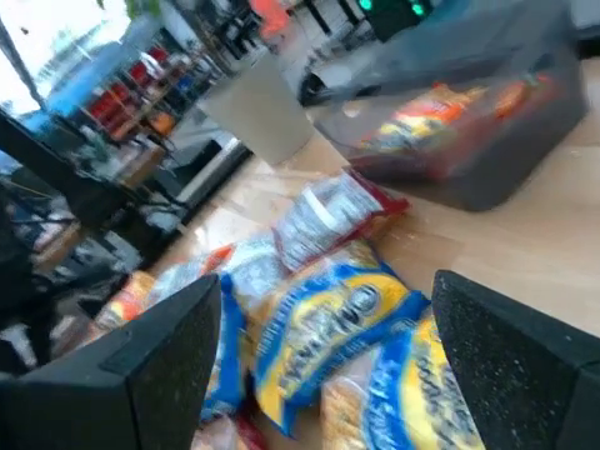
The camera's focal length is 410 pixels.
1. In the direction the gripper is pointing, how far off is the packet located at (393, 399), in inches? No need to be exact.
The approach-axis offset between the TCP and the packet located at (393, 399) is 2in.
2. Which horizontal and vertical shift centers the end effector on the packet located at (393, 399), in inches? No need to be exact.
You point straight at the packet located at (393, 399) after moving 1in to the right and 3in down.
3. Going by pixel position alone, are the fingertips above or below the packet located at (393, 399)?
The fingertips appear above the packet located at (393, 399) in the photo.
